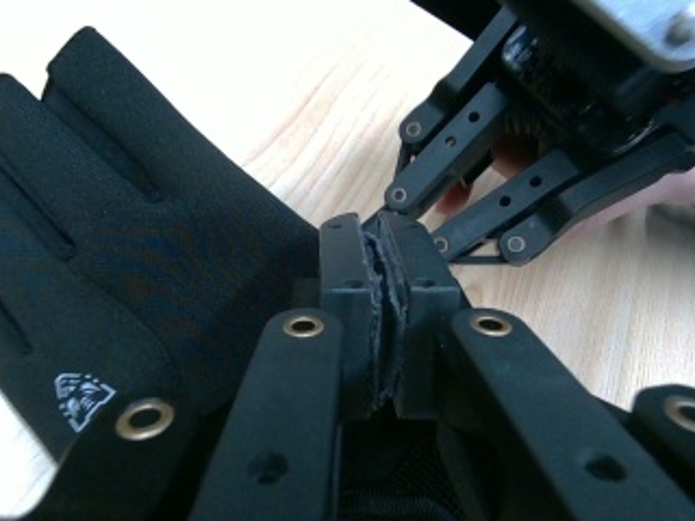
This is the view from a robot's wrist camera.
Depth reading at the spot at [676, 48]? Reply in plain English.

The z-distance from the camera to the spot at [676, 48] is 8.2 cm.

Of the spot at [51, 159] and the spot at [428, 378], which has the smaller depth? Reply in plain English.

Between the spot at [51, 159] and the spot at [428, 378], the one that comes first in depth is the spot at [428, 378].

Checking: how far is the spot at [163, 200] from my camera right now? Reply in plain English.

Along the camera's viewing axis, the spot at [163, 200] is 18.4 cm out.

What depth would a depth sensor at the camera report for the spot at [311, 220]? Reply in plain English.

Relative to the camera, the spot at [311, 220] sits at a depth of 20.2 cm.

